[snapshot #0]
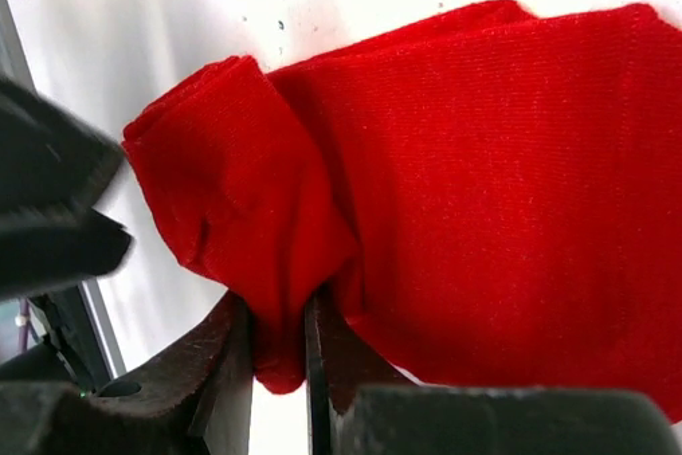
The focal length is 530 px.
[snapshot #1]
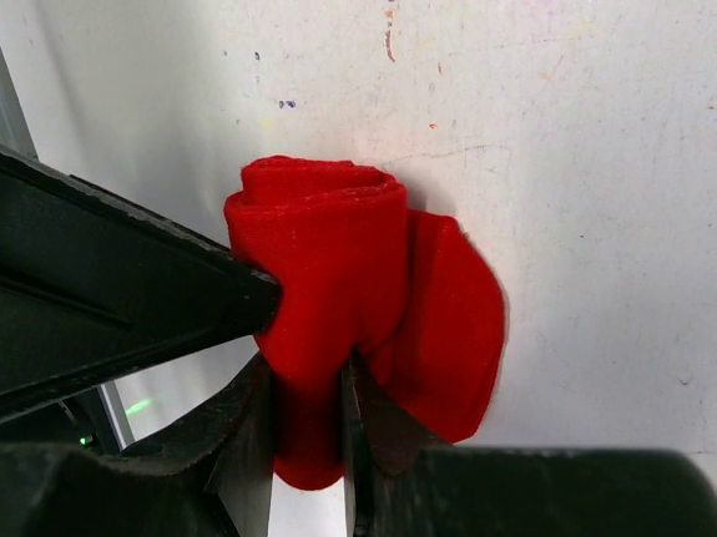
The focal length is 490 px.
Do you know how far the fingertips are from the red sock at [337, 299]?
around 3.6 cm

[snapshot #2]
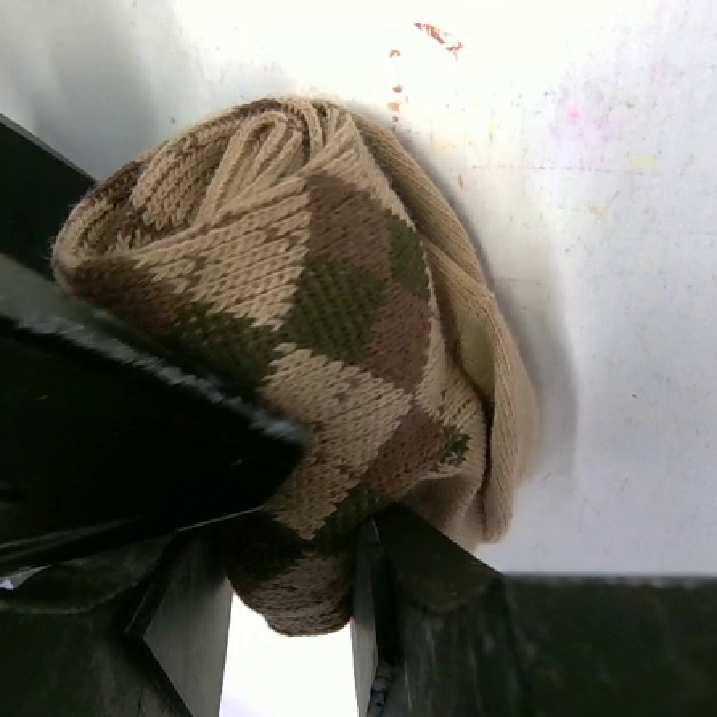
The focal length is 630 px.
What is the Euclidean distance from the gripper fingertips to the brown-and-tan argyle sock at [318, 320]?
around 6.7 cm

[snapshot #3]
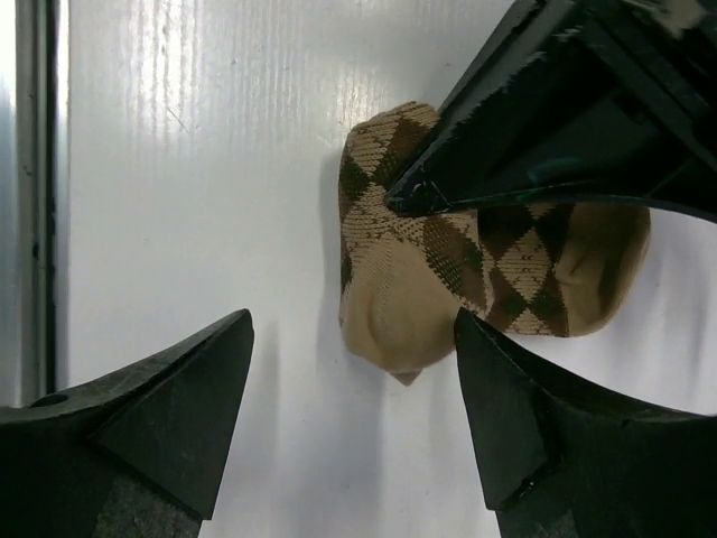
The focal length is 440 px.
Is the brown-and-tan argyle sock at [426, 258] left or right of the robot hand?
right

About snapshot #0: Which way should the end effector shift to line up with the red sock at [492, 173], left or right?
right

